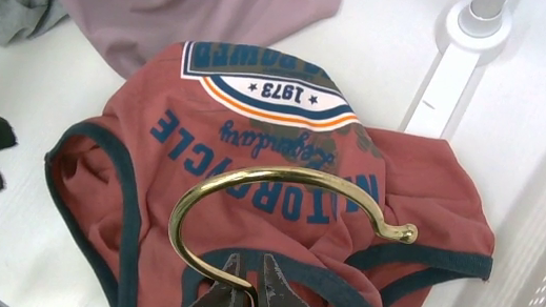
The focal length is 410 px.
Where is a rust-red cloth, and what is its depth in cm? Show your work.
Position in the image: (211, 108)
Opposite edges: (48, 183), (480, 203)
Span in the image = sqrt((480 - 48)**2 + (203 - 183)**2) = 432 px
Actual span ~ 37.2 cm
Distance from the camera = focal length * actual span / span in the image = 410 * 37.2 / 432 = 35.3 cm
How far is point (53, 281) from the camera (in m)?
0.382
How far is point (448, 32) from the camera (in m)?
0.368
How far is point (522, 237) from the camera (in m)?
0.345
